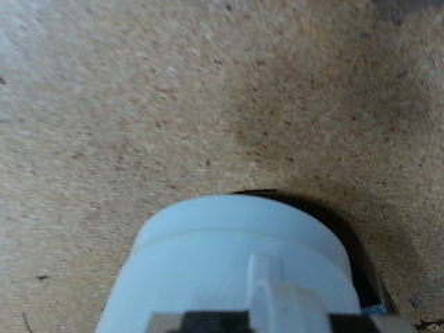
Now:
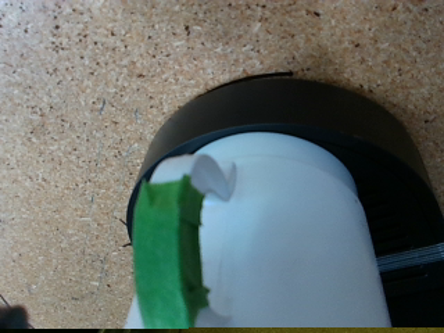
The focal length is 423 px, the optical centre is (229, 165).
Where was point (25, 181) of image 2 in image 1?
[76, 249]
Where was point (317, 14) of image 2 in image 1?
[291, 159]
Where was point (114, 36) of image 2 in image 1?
[159, 164]
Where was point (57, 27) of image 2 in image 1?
[121, 157]
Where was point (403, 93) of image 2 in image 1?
[347, 205]
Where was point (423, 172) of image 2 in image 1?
[360, 260]
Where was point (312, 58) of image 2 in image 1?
[289, 183]
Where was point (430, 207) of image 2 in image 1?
[364, 283]
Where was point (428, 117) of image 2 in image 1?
[365, 219]
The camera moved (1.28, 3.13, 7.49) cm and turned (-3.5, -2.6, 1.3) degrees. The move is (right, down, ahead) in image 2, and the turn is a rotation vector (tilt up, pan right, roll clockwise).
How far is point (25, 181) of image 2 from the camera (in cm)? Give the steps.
Same point in image 1: (76, 249)
Lens distortion: small
Without the rotation = (76, 249) rotated by (3.5, 2.6, -1.3) degrees = (100, 225)
Parallax in x = 100 - 25 = 75 px
Pixels from centre = 100 - 229 = -129 px
Depth = (focal length * move right - pixels from centre * move ahead) / parallax = (423 * 1.28 - (-129) * 7.49) / 75 = (541.44 - (-966.21)) / 75 = 1507.65 / 75 = 20.1 cm
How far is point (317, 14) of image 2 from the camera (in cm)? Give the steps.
Same point in image 1: (291, 159)
Lens distortion: small
Without the rotation = (291, 159) rotated by (3.5, 2.6, -1.3) degrees = (311, 131)
Parallax in y = 131 - 14 = 117 px
Pixels from centre = 131 - 165 = -34 px
Depth = (focal length * move down - pixels from centre * move ahead) / parallax = (423 * 3.13 - (-34) * 7.49) / 117 = (1323.99 - (-254.66)) / 117 = 1578.65 / 117 = 13.5 cm
